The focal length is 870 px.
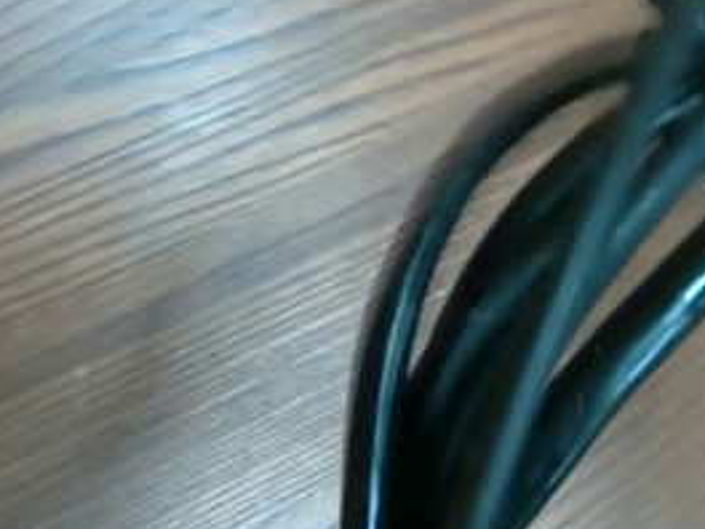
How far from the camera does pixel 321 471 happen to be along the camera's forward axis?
0.316m

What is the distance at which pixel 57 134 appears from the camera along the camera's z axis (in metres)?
0.285

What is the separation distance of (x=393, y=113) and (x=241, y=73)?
0.180ft

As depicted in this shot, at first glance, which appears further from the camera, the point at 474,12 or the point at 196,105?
the point at 474,12

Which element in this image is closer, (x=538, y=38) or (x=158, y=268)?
(x=158, y=268)

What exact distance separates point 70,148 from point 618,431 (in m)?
0.234

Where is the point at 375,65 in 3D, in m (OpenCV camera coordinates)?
(0.008, -0.070, 0.311)

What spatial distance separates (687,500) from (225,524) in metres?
0.197

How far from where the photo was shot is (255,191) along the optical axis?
11.93 inches

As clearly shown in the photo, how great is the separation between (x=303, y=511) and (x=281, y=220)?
10.6cm

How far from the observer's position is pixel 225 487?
308 millimetres

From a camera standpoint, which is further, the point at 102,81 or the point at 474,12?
the point at 474,12

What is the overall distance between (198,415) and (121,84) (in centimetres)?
11.3

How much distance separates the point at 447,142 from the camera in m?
0.321

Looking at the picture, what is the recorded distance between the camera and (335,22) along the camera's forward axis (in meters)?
0.306

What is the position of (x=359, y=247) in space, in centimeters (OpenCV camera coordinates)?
(0.3, -0.6, 31.4)

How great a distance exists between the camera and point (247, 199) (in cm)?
30.2

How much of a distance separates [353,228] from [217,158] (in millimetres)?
53

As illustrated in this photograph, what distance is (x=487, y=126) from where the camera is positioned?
32.4 cm

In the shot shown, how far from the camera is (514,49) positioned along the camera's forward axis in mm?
324

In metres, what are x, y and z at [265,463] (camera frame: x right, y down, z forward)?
(-0.031, 0.072, 0.311)
